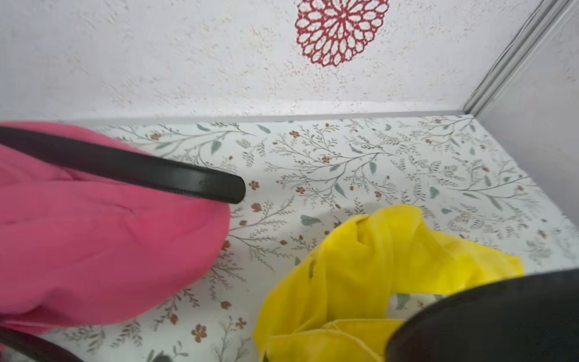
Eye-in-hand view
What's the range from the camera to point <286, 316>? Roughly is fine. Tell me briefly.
31 centimetres, roughly.
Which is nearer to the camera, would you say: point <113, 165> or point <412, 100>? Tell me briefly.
point <113, 165>
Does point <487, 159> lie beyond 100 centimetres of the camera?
no
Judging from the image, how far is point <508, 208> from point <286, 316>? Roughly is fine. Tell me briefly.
My estimate is 48 centimetres.
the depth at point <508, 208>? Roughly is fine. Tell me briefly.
About 54 centimetres.
